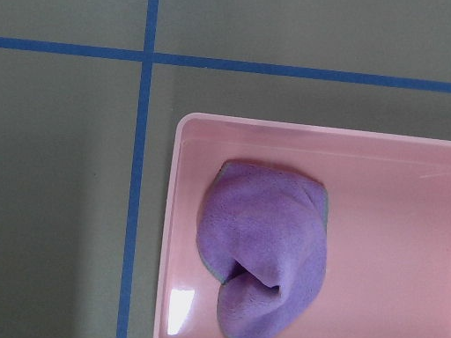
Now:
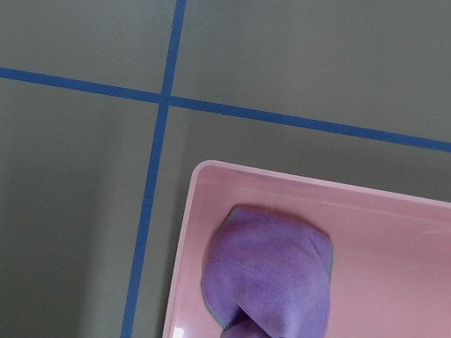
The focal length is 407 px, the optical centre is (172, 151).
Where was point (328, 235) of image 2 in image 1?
[322, 184]
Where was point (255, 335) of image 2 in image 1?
[251, 287]
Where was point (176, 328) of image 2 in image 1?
[174, 285]
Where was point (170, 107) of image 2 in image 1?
[154, 65]
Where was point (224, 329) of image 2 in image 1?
[222, 283]
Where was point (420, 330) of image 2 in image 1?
[419, 272]
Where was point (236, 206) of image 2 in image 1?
[228, 161]
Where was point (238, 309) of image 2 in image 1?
[234, 262]
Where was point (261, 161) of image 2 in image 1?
[250, 114]
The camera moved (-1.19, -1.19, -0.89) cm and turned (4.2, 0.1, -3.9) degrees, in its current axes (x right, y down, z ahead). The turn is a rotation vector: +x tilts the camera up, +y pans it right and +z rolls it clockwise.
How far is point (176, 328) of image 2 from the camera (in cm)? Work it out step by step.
Match in image 1: (174, 285)
Lens distortion: small
Corrected for the turn = (174, 285) rotated by (-4.2, -0.1, 3.9) degrees = (163, 319)
Disparity in x = 163 - 176 = -13 px
Pixels from centre = 163 - 172 = -9 px
Depth = (focal length * move right - pixels from centre * move ahead) / disparity = (407 * (-1.19) - (-9) * (-0.89)) / (-13) = (-484.33 - 8.01) / (-13) = -492.34 / (-13) = 37.9 cm
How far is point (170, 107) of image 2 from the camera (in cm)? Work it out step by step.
Match in image 1: (154, 65)
Lens distortion: small
Corrected for the turn = (154, 65) rotated by (-4.2, -0.1, 3.9) degrees = (158, 95)
Disparity in x = 158 - 170 = -12 px
Pixels from centre = 158 - 172 = -14 px
Depth = (focal length * move right - pixels from centre * move ahead) / disparity = (407 * (-1.19) - (-14) * (-0.89)) / (-12) = (-484.33 - 12.46) / (-12) = -496.79 / (-12) = 41.4 cm
